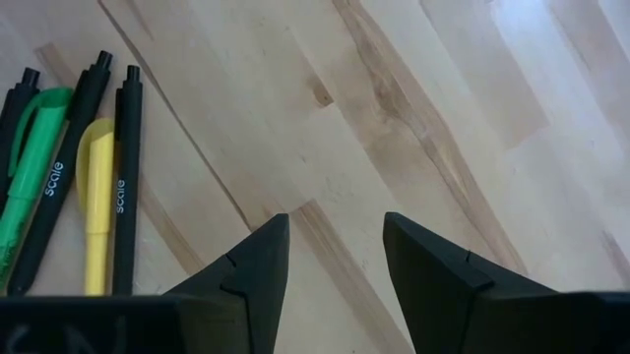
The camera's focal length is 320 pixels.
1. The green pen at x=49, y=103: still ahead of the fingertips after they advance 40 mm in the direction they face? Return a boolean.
true
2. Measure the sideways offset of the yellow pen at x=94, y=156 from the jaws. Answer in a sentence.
The off-center distance of the yellow pen at x=94, y=156 from the gripper centerline is 128 mm left.
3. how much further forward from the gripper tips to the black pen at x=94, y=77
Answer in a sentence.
Along the tool axis, the black pen at x=94, y=77 sits beyond the tool tip by 87 mm.
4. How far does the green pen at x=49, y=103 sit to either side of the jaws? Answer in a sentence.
In the left-right direction, the green pen at x=49, y=103 is displaced from the claw by 151 mm left.
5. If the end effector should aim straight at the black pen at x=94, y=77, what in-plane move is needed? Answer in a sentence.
The end effector points straight at the black pen at x=94, y=77 after shifting 131 mm left and 45 mm up.
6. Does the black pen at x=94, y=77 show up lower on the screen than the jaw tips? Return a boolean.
False.
